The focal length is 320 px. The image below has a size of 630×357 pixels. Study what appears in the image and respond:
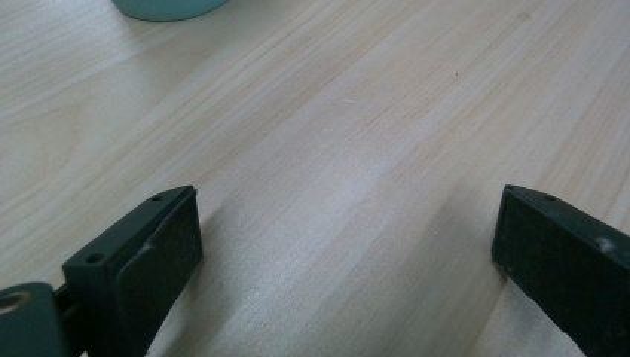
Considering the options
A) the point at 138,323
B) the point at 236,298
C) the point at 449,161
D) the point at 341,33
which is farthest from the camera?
the point at 341,33

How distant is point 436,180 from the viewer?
11.1 centimetres

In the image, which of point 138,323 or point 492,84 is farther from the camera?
point 492,84

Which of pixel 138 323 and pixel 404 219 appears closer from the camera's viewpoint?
pixel 138 323

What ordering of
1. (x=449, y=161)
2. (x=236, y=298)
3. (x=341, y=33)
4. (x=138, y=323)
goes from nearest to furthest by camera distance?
(x=138, y=323), (x=236, y=298), (x=449, y=161), (x=341, y=33)

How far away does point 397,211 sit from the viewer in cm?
10.5

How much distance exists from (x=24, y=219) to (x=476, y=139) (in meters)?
0.157

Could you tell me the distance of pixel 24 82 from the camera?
0.430 ft

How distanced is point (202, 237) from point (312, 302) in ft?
0.131

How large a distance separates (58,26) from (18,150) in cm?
6.8

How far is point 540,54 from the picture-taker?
14.0cm

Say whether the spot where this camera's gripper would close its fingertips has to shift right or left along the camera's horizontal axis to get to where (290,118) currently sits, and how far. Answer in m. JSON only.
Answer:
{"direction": "left", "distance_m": 0.019}

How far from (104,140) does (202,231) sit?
0.054 m

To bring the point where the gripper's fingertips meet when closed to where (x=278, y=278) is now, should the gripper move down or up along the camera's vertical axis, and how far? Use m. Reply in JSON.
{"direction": "down", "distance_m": 0.022}

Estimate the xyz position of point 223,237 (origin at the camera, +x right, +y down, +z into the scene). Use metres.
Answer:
(-0.029, 0.018, 0.102)

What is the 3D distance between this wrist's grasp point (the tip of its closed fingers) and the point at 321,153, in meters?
0.018

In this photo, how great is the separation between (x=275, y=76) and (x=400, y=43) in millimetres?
58

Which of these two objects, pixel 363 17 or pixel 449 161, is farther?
pixel 363 17

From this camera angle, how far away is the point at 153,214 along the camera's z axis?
0.229ft

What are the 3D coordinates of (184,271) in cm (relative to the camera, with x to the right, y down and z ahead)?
(-3.2, 2.3, 7.9)

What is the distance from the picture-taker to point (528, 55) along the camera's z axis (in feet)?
0.456

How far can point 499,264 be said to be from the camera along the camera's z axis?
0.093m

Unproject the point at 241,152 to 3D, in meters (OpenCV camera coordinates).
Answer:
(-0.027, -0.009, 0.116)

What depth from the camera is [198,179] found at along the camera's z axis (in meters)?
0.111

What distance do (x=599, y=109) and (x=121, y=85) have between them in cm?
19.1

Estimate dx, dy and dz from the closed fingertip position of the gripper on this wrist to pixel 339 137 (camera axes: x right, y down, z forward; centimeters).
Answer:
(-0.1, -2.3, 0.6)

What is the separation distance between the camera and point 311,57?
138 millimetres
